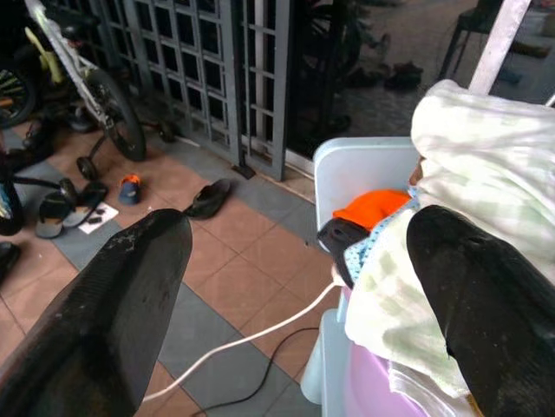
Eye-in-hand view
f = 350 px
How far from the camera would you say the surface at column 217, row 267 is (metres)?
1.052m
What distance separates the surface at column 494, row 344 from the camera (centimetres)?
6.7cm
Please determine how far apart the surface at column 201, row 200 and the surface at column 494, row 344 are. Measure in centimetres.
117.7cm
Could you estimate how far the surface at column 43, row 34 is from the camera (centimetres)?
144.7cm
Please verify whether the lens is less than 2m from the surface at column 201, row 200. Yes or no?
yes
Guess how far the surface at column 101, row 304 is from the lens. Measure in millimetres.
59mm
